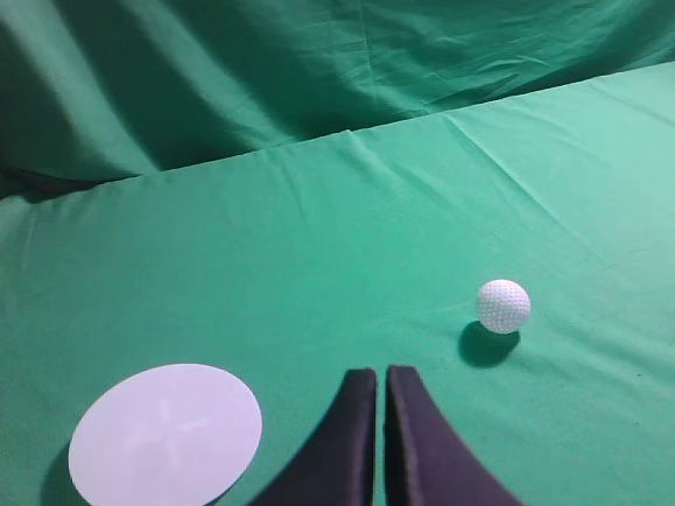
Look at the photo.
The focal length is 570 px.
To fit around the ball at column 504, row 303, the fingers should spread 4 centimeters.
